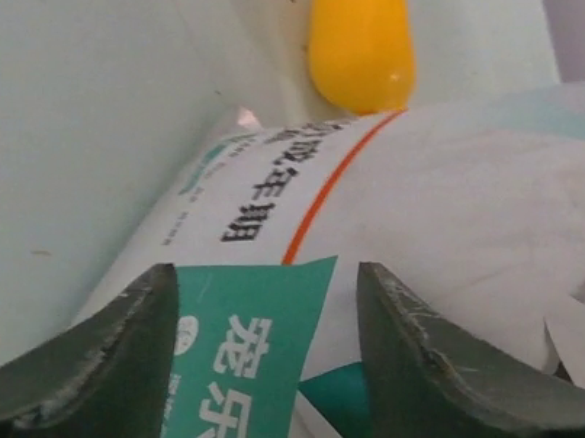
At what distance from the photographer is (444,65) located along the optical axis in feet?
1.57

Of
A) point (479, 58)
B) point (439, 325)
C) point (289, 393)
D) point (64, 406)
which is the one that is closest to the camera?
point (64, 406)

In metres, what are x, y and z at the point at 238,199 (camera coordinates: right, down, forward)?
(-0.018, -0.007, 0.211)

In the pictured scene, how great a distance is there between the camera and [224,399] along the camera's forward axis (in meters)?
0.17

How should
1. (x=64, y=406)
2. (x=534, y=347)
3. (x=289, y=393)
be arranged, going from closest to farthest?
(x=64, y=406) < (x=534, y=347) < (x=289, y=393)

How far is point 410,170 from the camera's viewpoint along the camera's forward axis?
187 mm

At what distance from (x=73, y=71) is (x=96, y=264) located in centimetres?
8.3

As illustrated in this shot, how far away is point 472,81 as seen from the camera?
50.5 centimetres

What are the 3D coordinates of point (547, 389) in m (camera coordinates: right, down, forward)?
(0.031, 0.021, 0.078)

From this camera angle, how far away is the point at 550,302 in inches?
5.69

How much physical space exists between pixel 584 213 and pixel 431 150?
0.05 meters

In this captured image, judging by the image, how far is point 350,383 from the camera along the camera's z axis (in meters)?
0.15

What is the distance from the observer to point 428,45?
1.515 feet

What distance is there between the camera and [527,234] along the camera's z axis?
158 millimetres

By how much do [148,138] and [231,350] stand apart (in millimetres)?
142

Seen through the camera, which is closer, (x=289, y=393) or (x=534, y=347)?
(x=534, y=347)

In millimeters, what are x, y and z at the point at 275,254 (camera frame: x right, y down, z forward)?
(-5, 11, 189)

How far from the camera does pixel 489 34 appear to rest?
1.746 ft

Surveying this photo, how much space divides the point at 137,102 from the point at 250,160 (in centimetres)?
8.7

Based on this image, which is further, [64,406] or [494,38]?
[494,38]

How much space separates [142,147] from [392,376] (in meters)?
0.20

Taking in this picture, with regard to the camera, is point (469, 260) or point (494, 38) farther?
point (494, 38)

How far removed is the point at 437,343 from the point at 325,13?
27.2 cm
